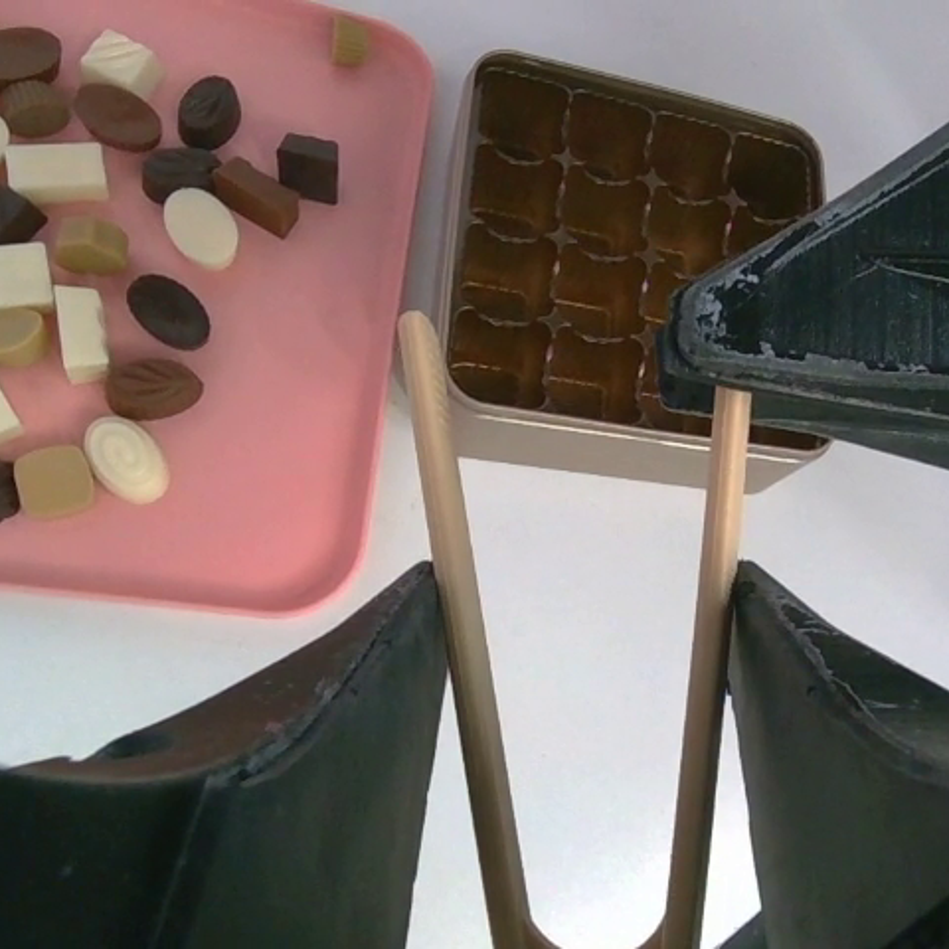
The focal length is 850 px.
I wonder which is closer to the gripper fingertips, the tin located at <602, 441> or the chocolate.
the tin
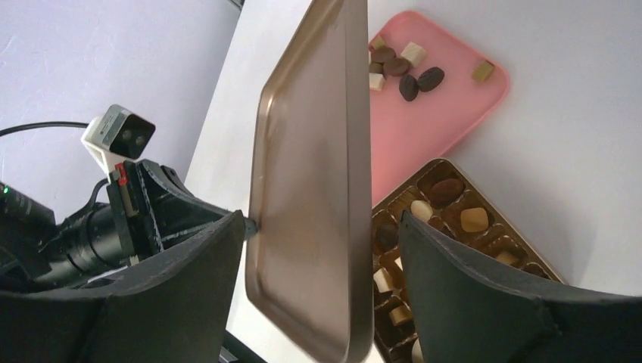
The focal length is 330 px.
I wonder which is closer to the gripper fingertips, the lid located at <314, 174> or the pink tray located at <447, 113>.
the lid
